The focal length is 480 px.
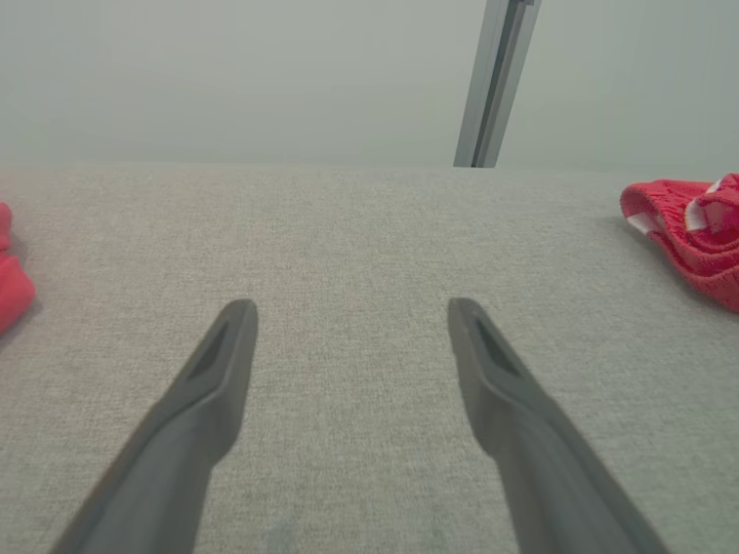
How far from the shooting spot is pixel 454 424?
18.3 centimetres

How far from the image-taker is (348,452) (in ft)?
0.56

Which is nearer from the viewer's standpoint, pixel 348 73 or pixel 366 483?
pixel 366 483

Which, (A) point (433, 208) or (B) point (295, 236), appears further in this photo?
(A) point (433, 208)

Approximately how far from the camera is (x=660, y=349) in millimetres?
225

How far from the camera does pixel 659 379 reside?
20.9 cm

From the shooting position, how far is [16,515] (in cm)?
14.3

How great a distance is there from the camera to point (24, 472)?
15.4 centimetres

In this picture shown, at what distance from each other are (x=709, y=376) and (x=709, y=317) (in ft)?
0.16

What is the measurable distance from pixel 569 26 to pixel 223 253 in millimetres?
591

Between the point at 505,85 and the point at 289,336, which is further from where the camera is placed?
the point at 505,85

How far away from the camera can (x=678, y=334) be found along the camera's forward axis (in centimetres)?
23.5

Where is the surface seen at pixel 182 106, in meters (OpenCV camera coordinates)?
(-0.245, -0.223, 0.622)

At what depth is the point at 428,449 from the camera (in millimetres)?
174

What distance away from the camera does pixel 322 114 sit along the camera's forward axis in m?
0.65

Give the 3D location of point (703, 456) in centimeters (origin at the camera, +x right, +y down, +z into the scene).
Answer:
(12.7, 6.9, 18.1)

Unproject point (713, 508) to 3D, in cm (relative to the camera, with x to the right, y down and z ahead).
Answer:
(12.0, 8.1, 16.5)

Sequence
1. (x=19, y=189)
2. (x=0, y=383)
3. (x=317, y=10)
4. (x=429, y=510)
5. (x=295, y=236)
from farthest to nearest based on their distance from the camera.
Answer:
(x=317, y=10), (x=19, y=189), (x=295, y=236), (x=0, y=383), (x=429, y=510)

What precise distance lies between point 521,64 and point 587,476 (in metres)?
0.69

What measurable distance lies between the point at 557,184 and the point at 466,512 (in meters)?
0.31

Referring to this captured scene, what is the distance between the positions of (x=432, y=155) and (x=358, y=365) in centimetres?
55.6

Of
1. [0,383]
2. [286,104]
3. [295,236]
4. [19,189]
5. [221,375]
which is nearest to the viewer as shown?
[221,375]

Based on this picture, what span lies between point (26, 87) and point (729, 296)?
743 millimetres
